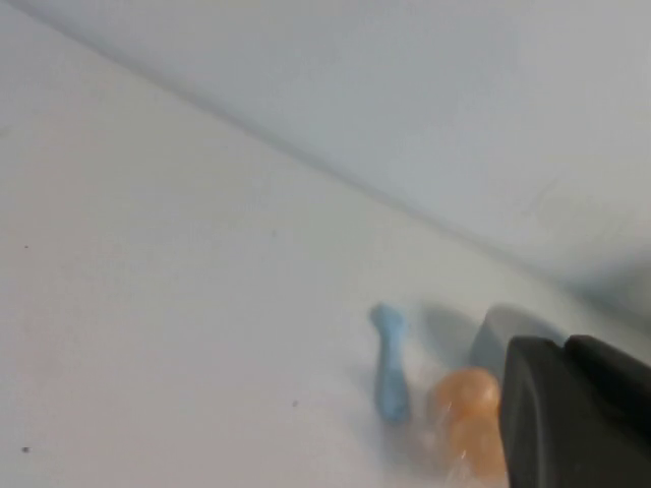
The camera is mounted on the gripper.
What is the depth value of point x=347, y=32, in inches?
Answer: 26.5in
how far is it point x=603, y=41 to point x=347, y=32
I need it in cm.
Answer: 27.6cm
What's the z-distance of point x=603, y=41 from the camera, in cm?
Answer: 67.2cm
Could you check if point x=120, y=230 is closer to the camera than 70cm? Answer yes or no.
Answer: Yes
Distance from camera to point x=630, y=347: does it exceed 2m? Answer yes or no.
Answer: No
